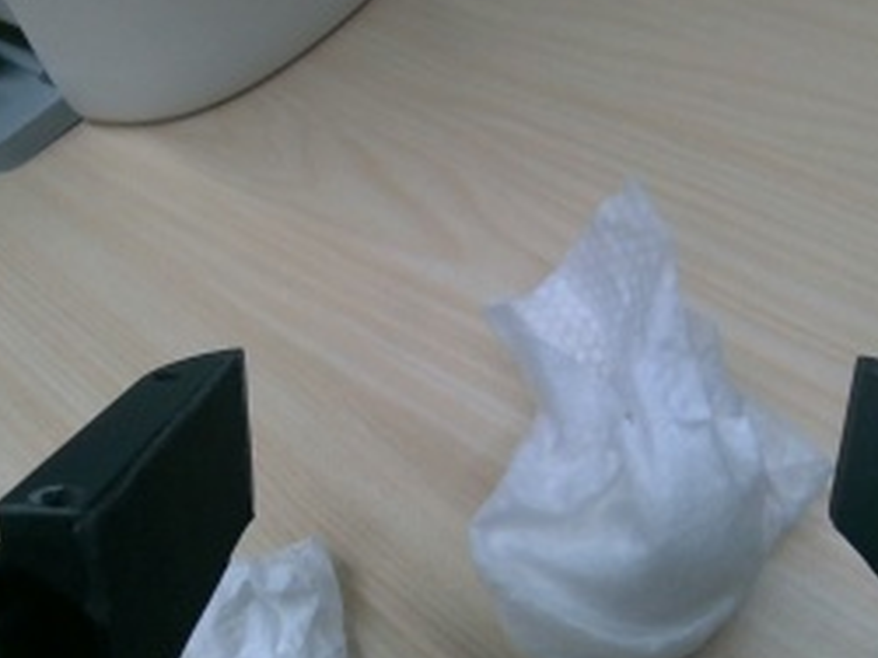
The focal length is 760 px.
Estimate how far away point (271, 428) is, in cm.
18.6
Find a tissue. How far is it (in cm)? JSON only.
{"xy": [662, 481], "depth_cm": 13.0}
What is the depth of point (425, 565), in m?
0.164
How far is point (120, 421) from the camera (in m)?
0.077
